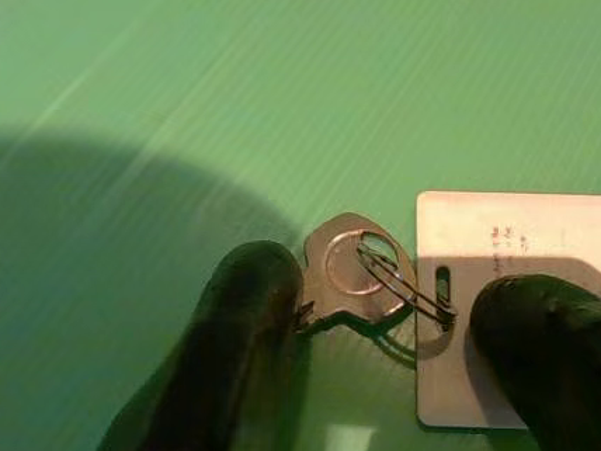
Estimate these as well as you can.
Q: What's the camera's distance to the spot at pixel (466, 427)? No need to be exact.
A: Around 10 cm.
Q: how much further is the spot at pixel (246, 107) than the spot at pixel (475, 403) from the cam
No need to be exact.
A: 4 cm, approximately.
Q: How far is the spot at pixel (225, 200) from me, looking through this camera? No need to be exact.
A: About 13 cm from the camera.
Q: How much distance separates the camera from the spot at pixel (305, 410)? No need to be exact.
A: 10 cm, roughly.
